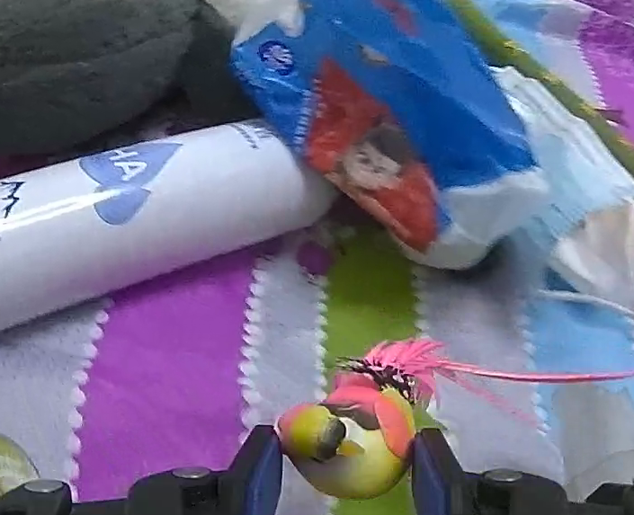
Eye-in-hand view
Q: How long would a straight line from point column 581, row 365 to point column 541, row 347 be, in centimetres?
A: Approximately 2.3 centimetres
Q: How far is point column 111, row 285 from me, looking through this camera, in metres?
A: Approximately 0.268 metres
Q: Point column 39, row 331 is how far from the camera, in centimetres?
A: Approximately 25.8 centimetres
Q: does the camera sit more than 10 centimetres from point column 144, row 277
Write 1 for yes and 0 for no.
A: 1
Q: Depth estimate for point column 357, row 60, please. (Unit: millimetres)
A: Approximately 291 millimetres
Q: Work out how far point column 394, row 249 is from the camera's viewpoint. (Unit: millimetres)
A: Approximately 348 millimetres
